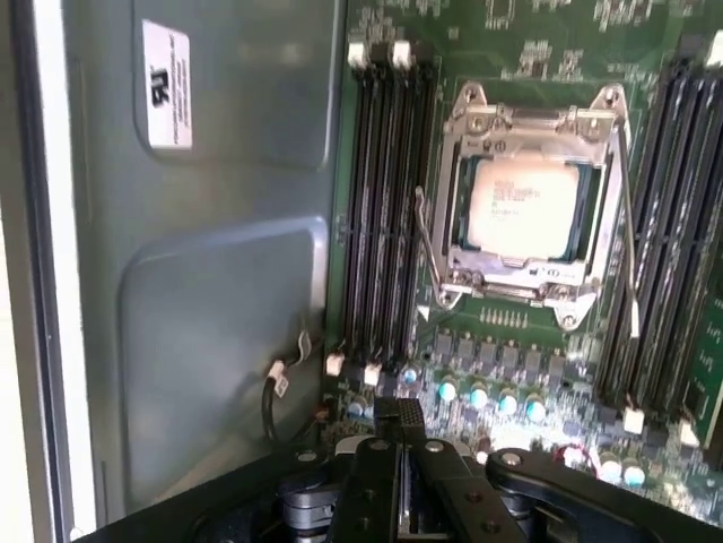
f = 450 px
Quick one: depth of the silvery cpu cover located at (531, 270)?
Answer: It's roughly 19.6 cm from the lens.
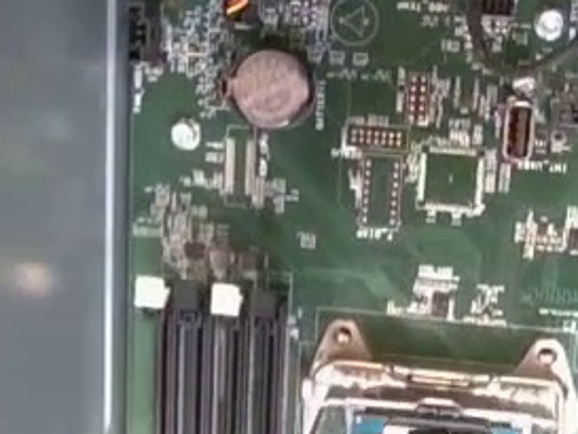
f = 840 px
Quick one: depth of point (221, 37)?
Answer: It's roughly 22.4 cm from the lens.
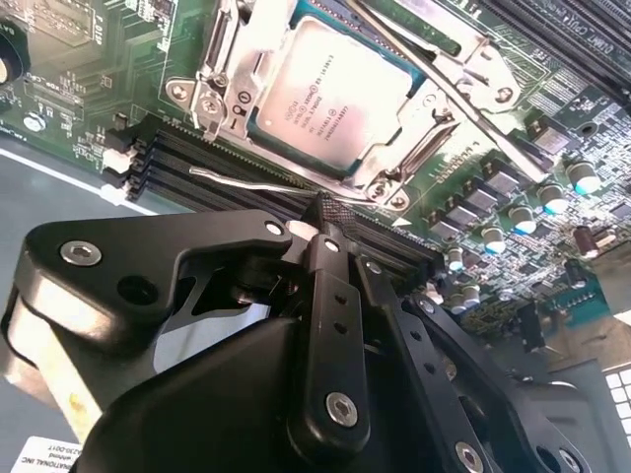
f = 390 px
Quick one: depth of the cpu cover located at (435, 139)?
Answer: It's roughly 13.3 cm from the lens.
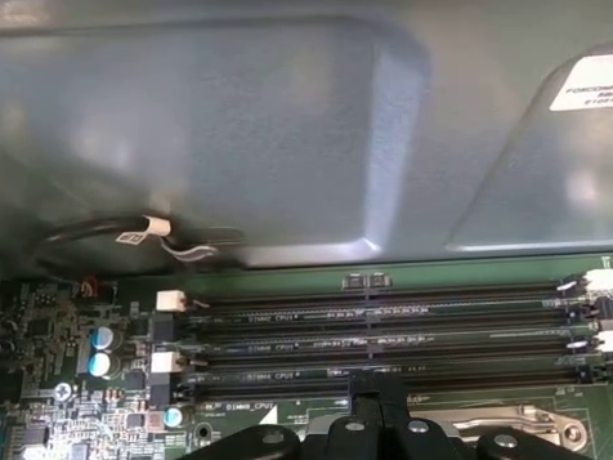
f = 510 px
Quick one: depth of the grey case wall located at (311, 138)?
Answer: It's roughly 10.8 cm from the lens.
